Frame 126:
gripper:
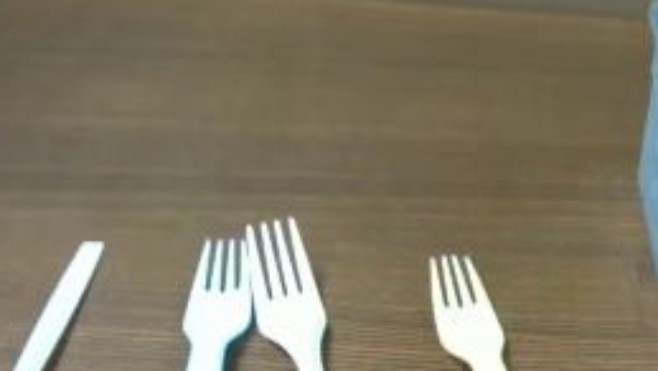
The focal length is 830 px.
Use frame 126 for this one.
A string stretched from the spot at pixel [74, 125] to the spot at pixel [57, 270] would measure 121 mm.
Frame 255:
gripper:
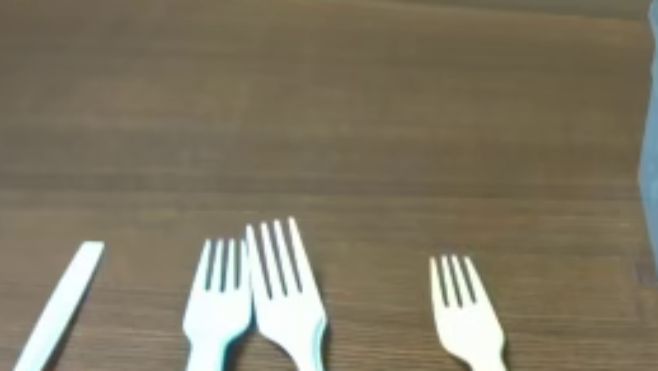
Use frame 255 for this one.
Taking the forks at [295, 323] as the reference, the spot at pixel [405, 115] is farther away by 135 mm.
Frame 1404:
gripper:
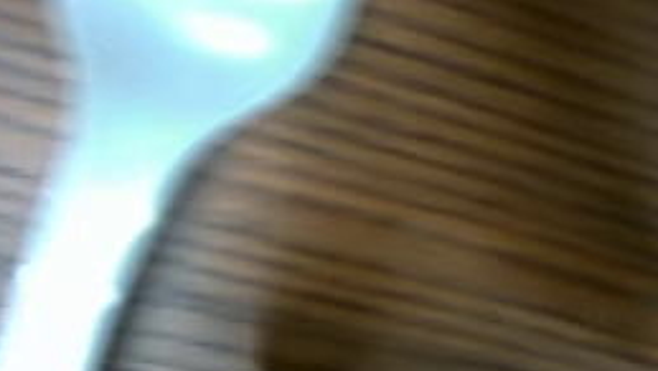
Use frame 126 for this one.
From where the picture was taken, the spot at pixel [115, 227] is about 408 mm away.
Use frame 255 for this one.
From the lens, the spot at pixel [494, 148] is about 452 mm away.
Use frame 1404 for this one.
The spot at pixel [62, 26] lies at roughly 88 mm from the camera.
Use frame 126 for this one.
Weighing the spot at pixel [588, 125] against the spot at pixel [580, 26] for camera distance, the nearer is the spot at pixel [588, 125].
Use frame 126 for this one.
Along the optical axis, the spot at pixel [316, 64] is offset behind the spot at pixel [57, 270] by 149 mm.
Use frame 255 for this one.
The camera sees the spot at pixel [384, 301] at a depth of 360 mm.
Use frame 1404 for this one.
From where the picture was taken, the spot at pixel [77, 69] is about 90 mm away.
